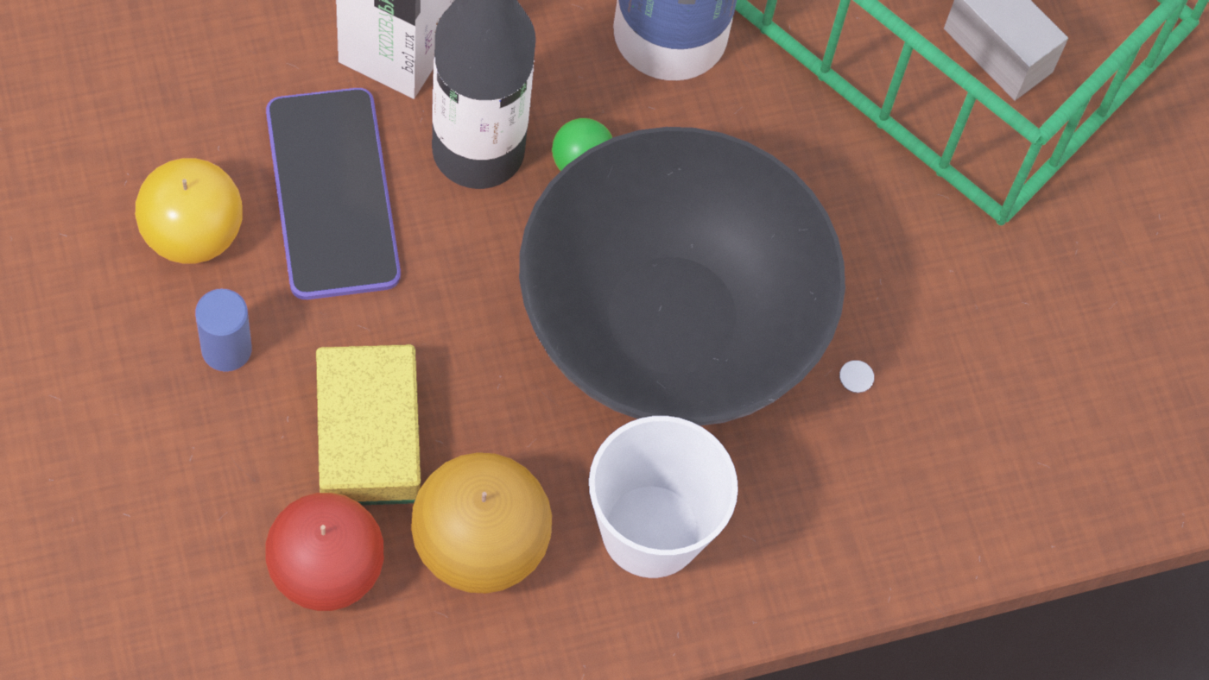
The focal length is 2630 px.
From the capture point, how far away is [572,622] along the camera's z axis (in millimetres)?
1566

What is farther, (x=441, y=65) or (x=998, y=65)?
(x=998, y=65)

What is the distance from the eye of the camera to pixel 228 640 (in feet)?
5.073

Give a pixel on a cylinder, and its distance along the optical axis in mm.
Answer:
(224, 330), 1565 mm

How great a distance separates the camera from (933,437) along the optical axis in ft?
5.356

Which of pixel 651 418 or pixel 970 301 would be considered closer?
pixel 651 418

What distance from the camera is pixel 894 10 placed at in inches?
69.16

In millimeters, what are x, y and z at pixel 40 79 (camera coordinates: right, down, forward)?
(-362, -167, 1688)

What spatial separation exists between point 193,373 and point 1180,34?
688mm

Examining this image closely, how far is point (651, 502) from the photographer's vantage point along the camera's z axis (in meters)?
1.597

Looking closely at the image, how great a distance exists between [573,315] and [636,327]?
4.1 centimetres

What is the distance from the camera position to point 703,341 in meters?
1.643

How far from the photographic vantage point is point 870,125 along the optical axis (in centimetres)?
172.0

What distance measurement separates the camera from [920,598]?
1589mm

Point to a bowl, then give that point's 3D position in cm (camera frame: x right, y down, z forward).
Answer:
[681,275], at (4.9, -4.1, 166.1)

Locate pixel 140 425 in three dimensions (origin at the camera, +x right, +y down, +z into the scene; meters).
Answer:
(-0.282, 0.052, 1.597)

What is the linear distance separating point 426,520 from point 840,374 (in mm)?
291

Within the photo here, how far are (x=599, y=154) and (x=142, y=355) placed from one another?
1.007ft
